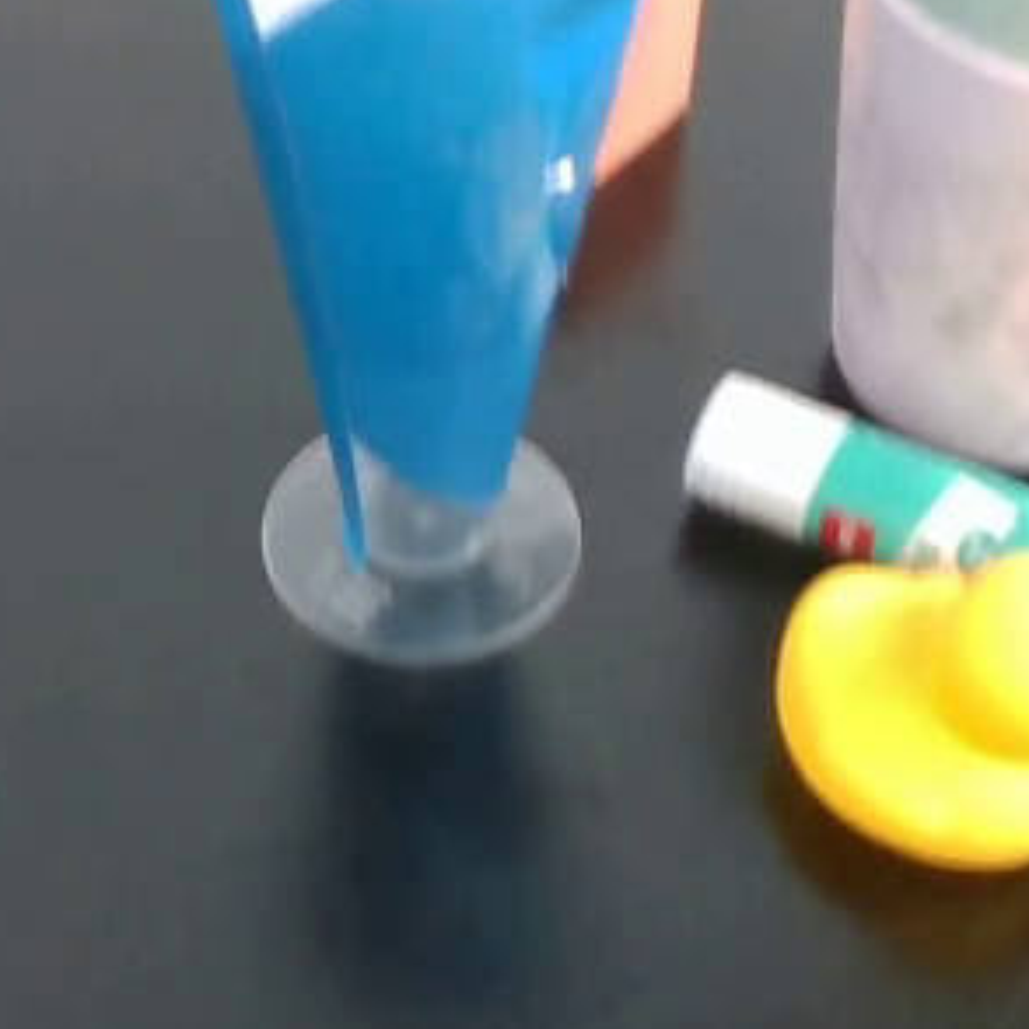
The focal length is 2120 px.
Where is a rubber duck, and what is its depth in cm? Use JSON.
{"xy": [960, 708], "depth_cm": 28.8}
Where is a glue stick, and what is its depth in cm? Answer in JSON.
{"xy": [946, 509], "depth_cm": 32.4}
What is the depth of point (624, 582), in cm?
33.9
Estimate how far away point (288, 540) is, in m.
0.342
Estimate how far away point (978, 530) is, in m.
0.321
